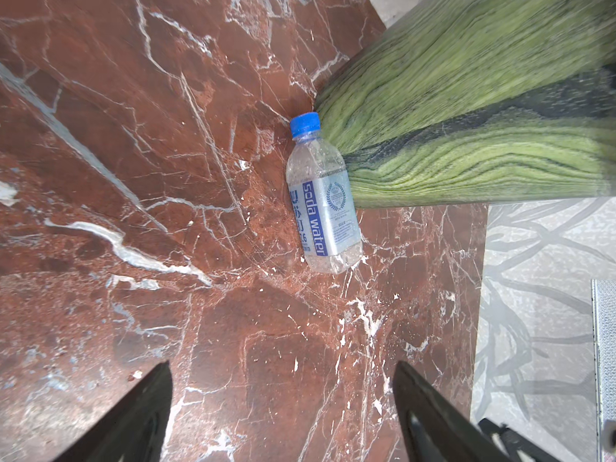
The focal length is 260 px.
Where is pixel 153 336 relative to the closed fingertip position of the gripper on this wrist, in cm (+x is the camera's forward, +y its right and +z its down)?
(10.6, -11.6, 3.0)

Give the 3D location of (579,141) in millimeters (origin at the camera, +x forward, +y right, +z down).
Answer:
(183, 171, -53)

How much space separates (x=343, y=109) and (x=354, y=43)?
0.18 meters

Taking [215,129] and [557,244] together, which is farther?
[557,244]

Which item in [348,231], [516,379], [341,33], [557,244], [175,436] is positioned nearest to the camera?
[175,436]

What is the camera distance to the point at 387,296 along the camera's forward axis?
1.429 feet

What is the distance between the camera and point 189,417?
216 millimetres

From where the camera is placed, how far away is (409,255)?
48.7 centimetres

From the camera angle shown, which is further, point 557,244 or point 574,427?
point 557,244

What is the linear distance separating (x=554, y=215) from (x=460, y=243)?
1.026 feet

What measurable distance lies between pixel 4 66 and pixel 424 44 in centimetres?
30.1

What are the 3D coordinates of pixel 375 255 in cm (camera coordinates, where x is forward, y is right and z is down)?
(41.7, 10.2, 3.6)

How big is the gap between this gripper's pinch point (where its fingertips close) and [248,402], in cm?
20.2

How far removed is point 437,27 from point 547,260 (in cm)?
75.5

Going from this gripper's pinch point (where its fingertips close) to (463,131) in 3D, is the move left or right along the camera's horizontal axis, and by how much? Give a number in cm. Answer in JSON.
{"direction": "right", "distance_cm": 13.1}

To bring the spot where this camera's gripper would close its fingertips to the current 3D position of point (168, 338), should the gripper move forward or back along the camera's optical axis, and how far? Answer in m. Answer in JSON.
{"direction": "forward", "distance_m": 0.113}

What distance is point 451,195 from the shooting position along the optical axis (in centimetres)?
27.1

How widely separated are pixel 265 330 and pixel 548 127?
0.898ft

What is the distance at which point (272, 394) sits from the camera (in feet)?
0.90

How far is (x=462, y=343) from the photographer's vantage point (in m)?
0.64

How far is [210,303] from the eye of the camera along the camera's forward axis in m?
0.23

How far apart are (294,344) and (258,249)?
114 millimetres

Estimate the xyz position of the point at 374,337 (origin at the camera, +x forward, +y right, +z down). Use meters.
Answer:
(0.406, 0.099, 0.150)

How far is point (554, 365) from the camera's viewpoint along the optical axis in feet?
2.12

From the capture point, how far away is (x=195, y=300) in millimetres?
224

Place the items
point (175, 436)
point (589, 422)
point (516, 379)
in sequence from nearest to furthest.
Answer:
point (175, 436)
point (589, 422)
point (516, 379)

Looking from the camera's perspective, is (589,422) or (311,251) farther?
(589,422)
